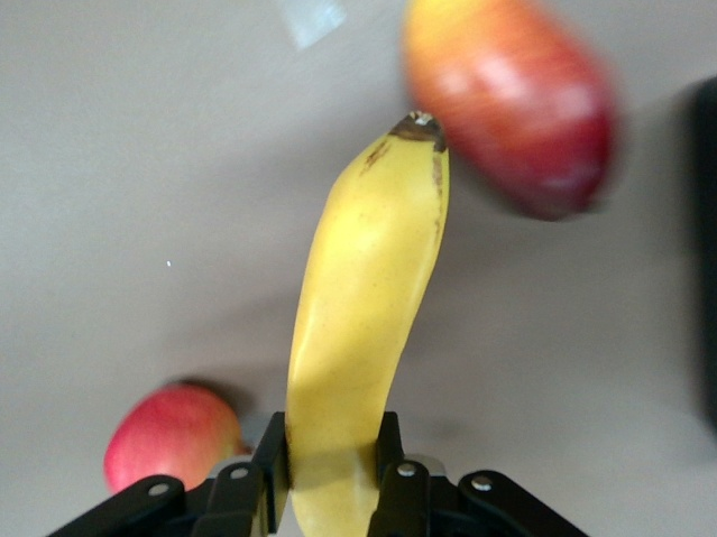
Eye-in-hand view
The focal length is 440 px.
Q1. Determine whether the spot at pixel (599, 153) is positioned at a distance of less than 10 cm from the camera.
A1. no

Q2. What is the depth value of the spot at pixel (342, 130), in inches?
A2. about 8.7 in

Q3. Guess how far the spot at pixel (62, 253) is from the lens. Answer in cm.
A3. about 26.5 cm

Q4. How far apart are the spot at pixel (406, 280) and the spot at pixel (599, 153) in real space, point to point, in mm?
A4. about 111 mm

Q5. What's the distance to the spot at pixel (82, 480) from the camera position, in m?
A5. about 0.348 m

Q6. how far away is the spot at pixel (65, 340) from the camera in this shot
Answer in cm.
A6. about 29.2 cm

